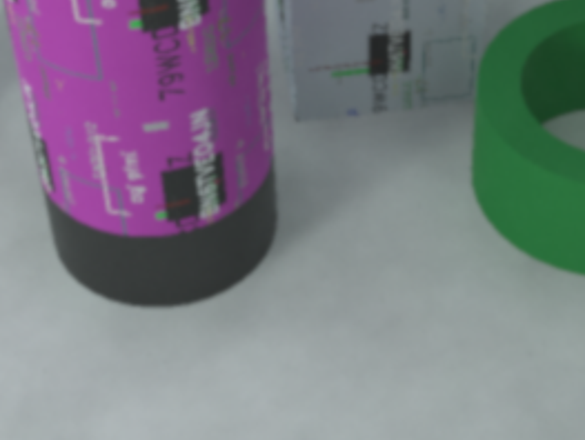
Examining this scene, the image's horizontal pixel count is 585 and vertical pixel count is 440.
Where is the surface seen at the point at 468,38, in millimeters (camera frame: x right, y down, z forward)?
(69, -71, 696)

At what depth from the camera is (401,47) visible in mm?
695

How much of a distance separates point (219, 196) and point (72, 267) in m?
0.074

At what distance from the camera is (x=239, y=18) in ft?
1.884

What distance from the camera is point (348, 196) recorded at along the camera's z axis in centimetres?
68.7

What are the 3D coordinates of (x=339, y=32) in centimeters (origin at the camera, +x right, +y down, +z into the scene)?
(1.8, -7.3, 68.4)

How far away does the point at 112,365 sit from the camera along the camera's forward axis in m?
0.633

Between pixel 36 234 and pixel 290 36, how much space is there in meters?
0.126

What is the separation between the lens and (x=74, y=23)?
0.554 metres

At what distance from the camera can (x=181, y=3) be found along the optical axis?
551 millimetres

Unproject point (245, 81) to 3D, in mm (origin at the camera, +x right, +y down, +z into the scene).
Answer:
(-16, -47, 595)

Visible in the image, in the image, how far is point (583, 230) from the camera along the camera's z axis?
63.8cm

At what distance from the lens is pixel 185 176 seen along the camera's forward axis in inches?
23.78

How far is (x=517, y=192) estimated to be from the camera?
0.646 m
